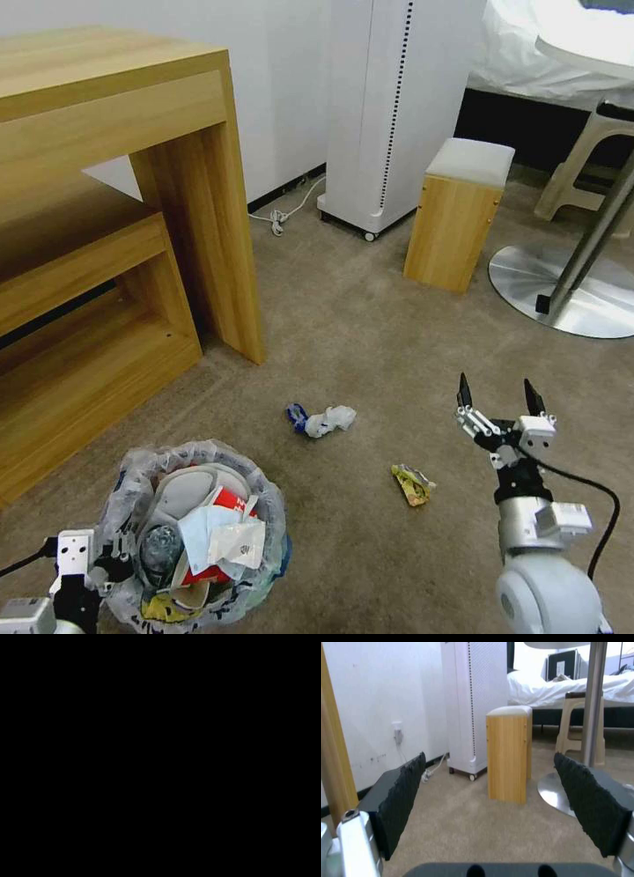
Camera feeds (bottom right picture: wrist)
spatial distance the wooden stool seen at (508, 752) to the spot at pixel (519, 767) (centimeters) = 8.6
the spot at pixel (586, 780) z-depth (centimeters) = 8.9
the spot at pixel (497, 841) vs the wooden stool seen at (508, 752) farther = wooden stool seen at (508, 752)
depth of the spot at pixel (451, 812) (centimeters) = 91.0
the spot at pixel (407, 686) depth value (centimeters) = 131.7
depth margin the spot at pixel (519, 767) over the spot at pixel (335, 714) (centimeters) = 41.7
